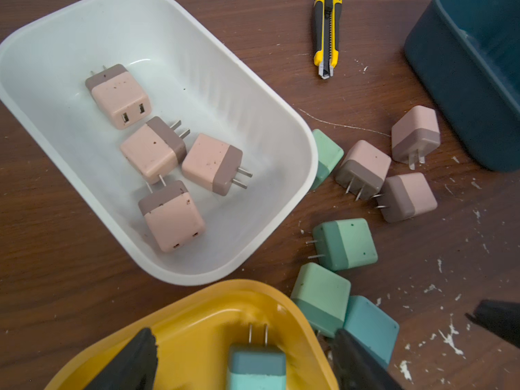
The distance from the gripper fingertips to the white tray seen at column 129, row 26 is what, in centimetres? 28.2cm.
How far forward of the tool tip is the teal-blue cube-shaped plastic plug seen at column 369, row 324, along the tool axis, in centimetres? 6.3cm.
Which way is the teal-blue cube-shaped plastic plug seen at column 369, row 324 from the fingertips, left or right, and how far, in centimetres? 10.5cm right.
